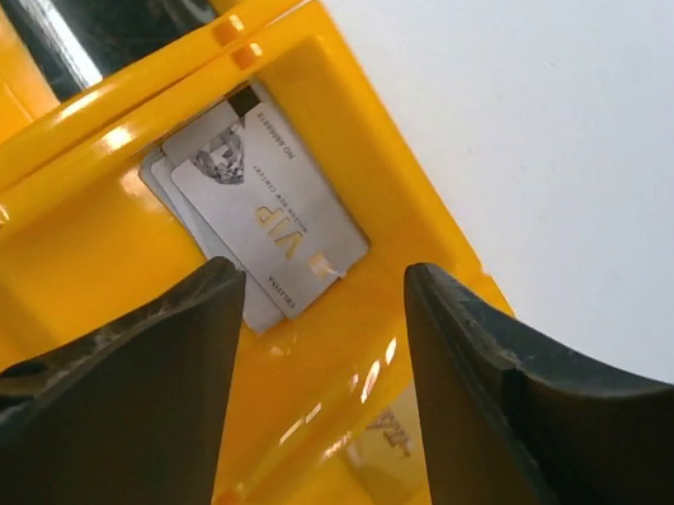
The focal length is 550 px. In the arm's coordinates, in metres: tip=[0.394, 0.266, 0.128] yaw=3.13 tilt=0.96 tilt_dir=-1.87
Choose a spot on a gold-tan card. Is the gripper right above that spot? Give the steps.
Gold-tan card: at (396, 428)
Where the gripper would land: (235, 249)
Gap right in the image ≈ 0.084 m
Gap up in the image ≈ -0.092 m
Image right, in the arm's axes = (cos(yaw), sin(yaw)) = (cos(3.13), sin(3.13)) = (-1.000, 0.012)
Image up, in the arm's axes = (-sin(yaw), cos(yaw)) = (-0.012, -1.000)
Move = gap right · image right + gap up · image up = 0.084 · (-1.000, 0.012) + (-0.092) · (-0.012, -1.000) = (-0.083, 0.093) m
Goal = tip + move = (0.394, 0.266) + (-0.083, 0.093) = (0.311, 0.359) m
Length of the move = √((-0.083)² + 0.093²) = 0.125 m
Lined up (within 0.02 m)? 0.125 ≥ 0.02, so no
